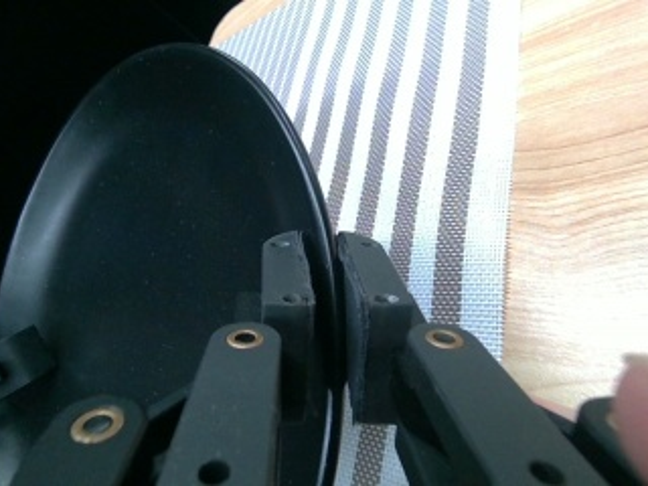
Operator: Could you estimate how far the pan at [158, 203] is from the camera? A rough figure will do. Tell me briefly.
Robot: Around 7 inches.
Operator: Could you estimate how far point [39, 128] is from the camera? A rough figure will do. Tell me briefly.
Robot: Around 36 inches.
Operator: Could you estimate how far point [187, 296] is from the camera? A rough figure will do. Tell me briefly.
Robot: Around 7 inches.
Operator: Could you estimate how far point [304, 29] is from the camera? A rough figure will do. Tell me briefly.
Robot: Around 13 inches.
